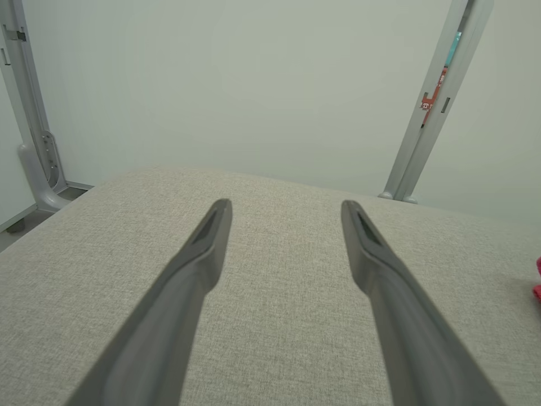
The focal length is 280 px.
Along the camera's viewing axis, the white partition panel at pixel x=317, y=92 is 25.3 inches out.
